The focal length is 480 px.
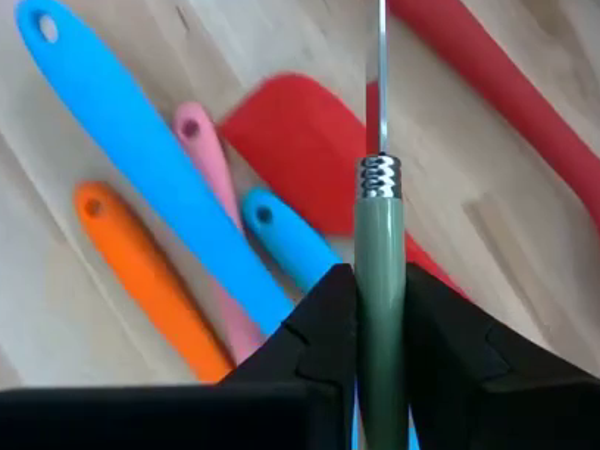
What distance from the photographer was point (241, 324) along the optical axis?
17.2 centimetres

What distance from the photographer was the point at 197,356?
178mm

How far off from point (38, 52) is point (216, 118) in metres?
0.059

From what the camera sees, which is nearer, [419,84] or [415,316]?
[415,316]

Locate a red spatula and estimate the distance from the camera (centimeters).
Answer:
(300, 122), 16.8 centimeters

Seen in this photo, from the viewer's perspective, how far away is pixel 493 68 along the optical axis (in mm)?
150

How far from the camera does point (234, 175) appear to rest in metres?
0.174

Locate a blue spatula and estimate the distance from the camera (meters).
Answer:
[138, 122], 0.157 meters

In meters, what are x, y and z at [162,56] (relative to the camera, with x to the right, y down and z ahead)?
(-0.050, -0.062, 0.178)

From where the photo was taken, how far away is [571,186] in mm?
152

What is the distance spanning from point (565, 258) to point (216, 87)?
0.140 m

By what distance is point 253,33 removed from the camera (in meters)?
0.172

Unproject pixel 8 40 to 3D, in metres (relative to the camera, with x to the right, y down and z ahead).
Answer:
(-0.109, -0.069, 0.185)

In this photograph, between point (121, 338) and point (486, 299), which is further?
point (121, 338)

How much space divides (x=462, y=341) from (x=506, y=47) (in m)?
0.129

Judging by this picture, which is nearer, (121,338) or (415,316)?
(415,316)

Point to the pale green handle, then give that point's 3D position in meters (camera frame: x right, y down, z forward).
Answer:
(380, 233), at (0.015, 0.002, 0.090)

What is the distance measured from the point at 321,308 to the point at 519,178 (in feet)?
0.375

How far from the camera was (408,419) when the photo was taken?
8.7 centimetres

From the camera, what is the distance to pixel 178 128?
17.5cm
